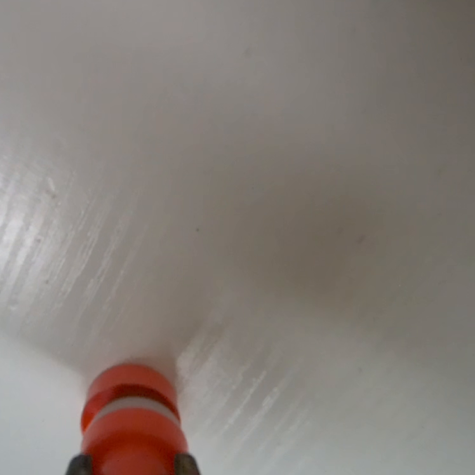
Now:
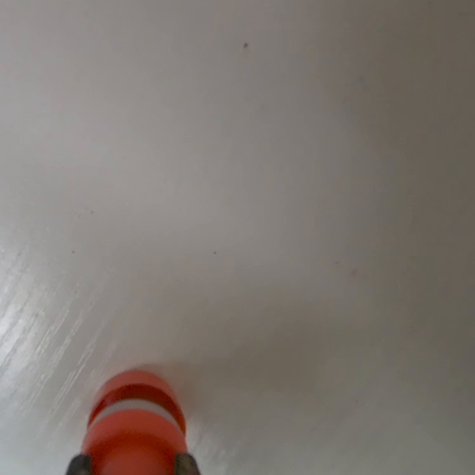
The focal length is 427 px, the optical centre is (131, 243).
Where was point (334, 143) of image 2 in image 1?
[341, 89]
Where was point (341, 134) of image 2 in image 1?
[350, 76]
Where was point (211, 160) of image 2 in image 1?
[187, 125]
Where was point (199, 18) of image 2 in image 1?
out of view
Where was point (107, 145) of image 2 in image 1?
[61, 119]
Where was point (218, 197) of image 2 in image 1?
[198, 168]
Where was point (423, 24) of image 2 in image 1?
out of view
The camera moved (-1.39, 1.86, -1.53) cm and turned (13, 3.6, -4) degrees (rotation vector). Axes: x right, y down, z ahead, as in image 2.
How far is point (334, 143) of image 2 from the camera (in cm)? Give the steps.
In image 1: (341, 89)
Lens distortion: small, but non-square pixels can throw off triangulation
Estimated depth ≈ 11.3 cm
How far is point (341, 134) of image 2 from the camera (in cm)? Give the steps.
In image 1: (350, 76)
Lens distortion: small, but non-square pixels can throw off triangulation
Estimated depth ≈ 11.3 cm
